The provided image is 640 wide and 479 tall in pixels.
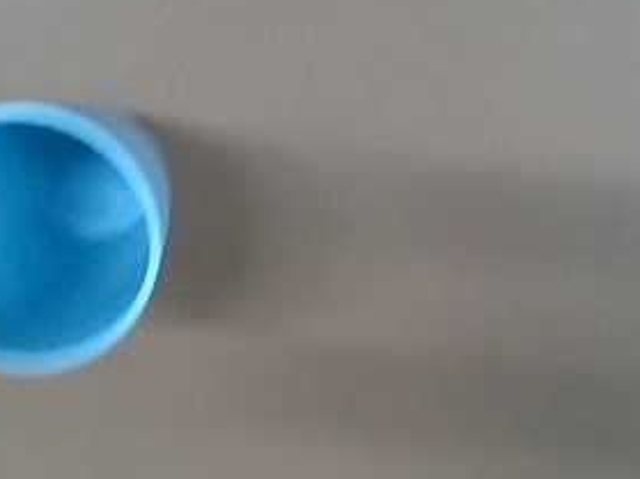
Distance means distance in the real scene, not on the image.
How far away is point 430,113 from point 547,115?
48 millimetres

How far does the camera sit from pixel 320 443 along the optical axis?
1.283 feet

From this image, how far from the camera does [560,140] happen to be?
14.28 inches

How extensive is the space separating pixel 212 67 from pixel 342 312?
11.5 centimetres

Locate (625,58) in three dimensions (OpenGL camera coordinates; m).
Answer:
(0.123, 0.073, -0.356)

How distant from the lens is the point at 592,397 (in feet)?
1.285

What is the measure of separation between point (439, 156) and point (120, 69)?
0.435ft

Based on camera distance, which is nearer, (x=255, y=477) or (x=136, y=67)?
(x=136, y=67)

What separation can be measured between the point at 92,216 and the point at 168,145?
0.142 ft

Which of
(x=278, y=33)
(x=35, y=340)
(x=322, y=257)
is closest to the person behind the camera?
(x=35, y=340)

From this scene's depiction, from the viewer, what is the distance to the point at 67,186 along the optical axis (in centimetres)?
35.8

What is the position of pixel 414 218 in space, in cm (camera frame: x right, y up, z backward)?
(3.9, 0.9, -36.8)

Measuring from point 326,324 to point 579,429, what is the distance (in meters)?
0.122

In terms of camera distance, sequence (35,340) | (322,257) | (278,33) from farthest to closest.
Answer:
(322,257) → (278,33) → (35,340)

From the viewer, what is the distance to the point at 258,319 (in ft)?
1.234

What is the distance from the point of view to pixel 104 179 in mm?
358

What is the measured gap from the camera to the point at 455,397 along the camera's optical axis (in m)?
0.389

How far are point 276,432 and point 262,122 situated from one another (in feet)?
0.442

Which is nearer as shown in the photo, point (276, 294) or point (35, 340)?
point (35, 340)

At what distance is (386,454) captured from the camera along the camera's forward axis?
39.4 cm

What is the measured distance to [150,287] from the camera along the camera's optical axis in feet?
0.905

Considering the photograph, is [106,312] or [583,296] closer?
[106,312]

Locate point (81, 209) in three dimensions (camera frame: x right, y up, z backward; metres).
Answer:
(-0.098, 0.012, -0.361)
